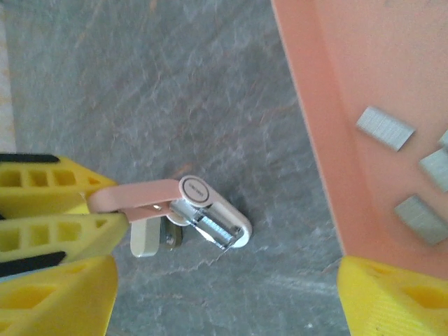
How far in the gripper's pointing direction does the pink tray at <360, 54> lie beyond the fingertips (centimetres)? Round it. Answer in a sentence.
Depth-wise, along the approach, the pink tray at <360, 54> lies in front of the fingers by 9cm.
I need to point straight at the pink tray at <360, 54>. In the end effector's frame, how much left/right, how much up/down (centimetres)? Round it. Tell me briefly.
It's 7cm to the right and 6cm up.
